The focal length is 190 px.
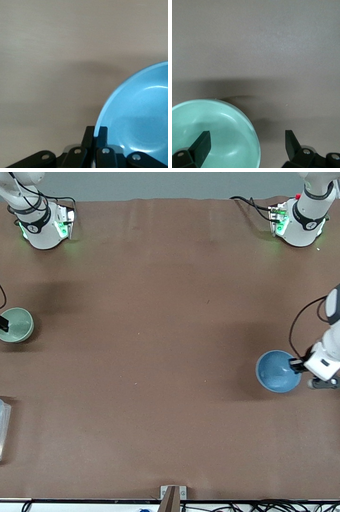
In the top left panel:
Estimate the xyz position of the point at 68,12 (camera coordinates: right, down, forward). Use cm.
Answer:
(-2.1, -9.8, 25.1)

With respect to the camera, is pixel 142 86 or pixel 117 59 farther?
pixel 117 59

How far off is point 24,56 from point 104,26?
0.117 meters

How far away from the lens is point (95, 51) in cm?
25.9

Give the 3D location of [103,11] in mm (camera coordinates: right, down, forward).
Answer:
(26, -100, 249)

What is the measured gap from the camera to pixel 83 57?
0.261 meters

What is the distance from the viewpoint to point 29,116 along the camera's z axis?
10.89 inches

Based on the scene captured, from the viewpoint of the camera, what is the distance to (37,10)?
25.3 centimetres

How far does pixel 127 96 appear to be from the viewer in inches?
6.93

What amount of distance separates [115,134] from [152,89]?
0.188 feet

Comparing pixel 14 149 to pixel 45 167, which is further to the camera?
pixel 14 149

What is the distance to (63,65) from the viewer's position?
0.864 feet

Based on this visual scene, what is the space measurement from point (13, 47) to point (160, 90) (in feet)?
0.653

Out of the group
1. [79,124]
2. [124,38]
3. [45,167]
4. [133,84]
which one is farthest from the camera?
[79,124]

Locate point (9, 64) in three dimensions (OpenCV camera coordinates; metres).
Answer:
(-0.101, -0.027, 0.266)

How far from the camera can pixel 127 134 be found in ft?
0.611

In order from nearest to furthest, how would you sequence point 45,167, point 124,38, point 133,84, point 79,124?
point 45,167 < point 133,84 < point 124,38 < point 79,124

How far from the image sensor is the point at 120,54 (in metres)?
0.258

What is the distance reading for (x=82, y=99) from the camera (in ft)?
0.886

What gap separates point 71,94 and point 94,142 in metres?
0.135

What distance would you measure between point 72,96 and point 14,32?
118mm
